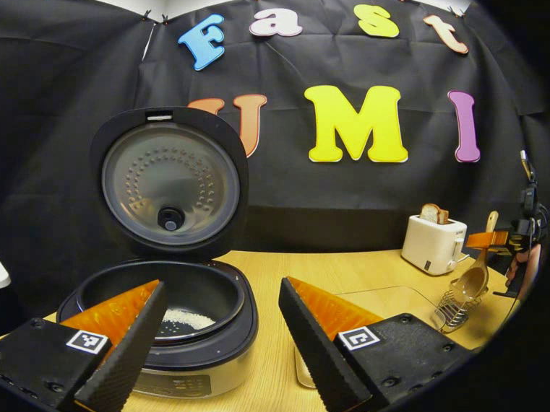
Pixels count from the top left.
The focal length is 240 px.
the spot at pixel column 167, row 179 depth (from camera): 11.0 in
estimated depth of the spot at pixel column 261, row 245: 30.3 in
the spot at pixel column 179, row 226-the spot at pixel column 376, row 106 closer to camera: the spot at pixel column 179, row 226
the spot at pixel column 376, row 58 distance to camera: 22.6 in
